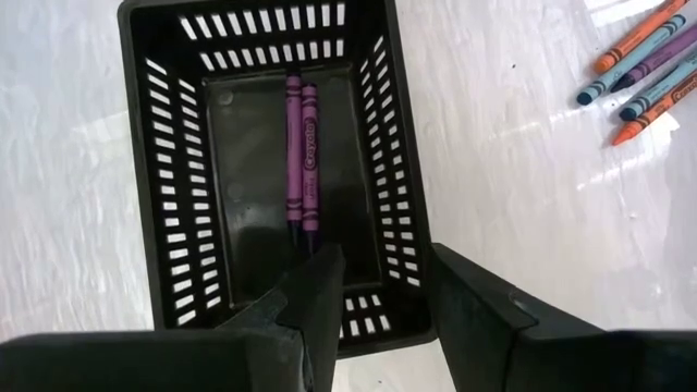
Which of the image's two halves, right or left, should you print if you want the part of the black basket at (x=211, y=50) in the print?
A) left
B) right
A)
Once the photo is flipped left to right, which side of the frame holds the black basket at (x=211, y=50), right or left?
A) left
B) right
B)
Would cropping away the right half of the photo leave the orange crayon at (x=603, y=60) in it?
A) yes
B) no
B)
